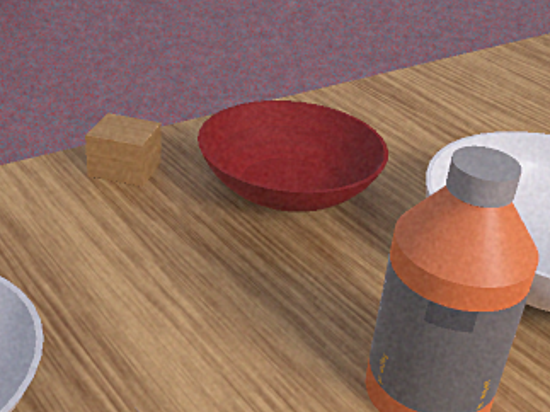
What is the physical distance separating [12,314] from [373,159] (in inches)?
10.55

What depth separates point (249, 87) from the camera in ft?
8.970

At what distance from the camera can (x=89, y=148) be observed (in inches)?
20.81

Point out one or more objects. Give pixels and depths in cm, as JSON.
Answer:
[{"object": "bottle", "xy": [452, 298], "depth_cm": 32.2}, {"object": "block", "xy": [123, 148], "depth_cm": 52.2}, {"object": "bowl", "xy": [292, 154], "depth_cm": 57.9}]

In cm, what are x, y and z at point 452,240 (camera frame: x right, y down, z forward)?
(7.5, 1.5, 32.0)

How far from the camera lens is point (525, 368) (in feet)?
1.350

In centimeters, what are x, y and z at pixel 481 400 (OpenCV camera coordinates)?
(9.8, 9.3, 35.9)

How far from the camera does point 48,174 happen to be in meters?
0.540

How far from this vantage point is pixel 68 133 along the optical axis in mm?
2348

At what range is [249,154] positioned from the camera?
56.9 cm

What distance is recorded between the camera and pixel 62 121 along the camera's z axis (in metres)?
2.408

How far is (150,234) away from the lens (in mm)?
490
